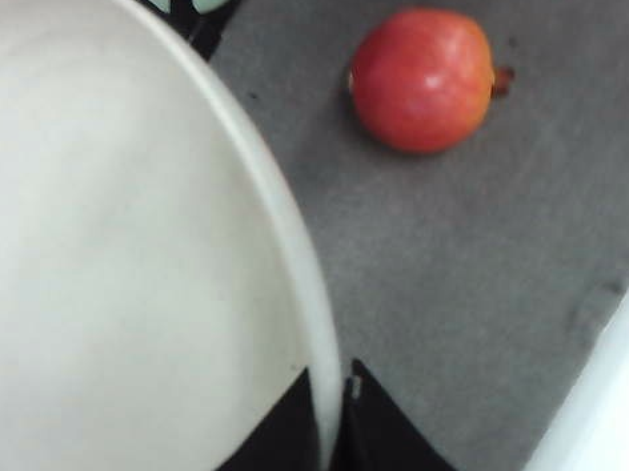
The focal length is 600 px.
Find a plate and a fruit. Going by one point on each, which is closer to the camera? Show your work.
Plate: at (111, 300), depth ≈ 16.5 cm
Fruit: at (425, 80), depth ≈ 31.6 cm
Comparison: 16.5 < 31.6
Closer: plate
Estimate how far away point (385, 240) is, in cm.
36.7
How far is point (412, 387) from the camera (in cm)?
34.8
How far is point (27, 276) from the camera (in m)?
0.184
